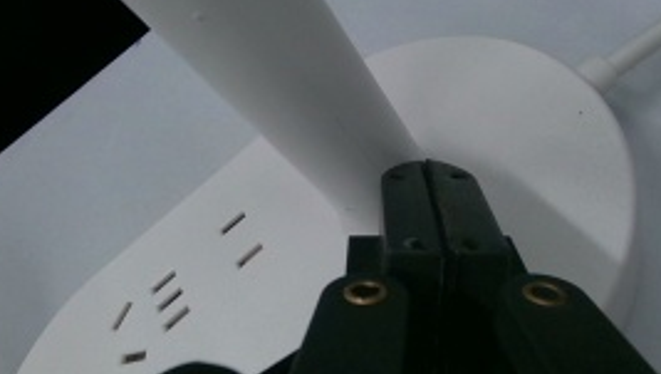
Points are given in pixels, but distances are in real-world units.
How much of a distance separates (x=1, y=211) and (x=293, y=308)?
8.14 inches

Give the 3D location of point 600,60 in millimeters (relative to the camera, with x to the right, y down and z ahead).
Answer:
(71, -33, 135)

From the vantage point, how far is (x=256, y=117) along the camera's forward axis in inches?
3.46

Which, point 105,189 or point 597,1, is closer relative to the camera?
point 597,1

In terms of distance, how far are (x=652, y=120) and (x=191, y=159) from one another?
16.5 centimetres

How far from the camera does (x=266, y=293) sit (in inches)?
5.15

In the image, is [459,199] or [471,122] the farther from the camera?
[471,122]

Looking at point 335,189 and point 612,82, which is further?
point 612,82

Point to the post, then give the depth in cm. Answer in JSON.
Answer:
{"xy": [216, 28], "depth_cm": 7.1}

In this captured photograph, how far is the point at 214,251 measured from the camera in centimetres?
14.6

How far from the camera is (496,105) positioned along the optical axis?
12.7cm

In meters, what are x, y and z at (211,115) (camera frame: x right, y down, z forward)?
(-0.049, -0.030, 0.229)

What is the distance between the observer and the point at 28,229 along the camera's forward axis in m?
0.250

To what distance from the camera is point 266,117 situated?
87mm

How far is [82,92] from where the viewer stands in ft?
0.956

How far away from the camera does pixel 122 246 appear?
0.699 ft

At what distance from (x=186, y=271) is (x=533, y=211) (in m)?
0.090
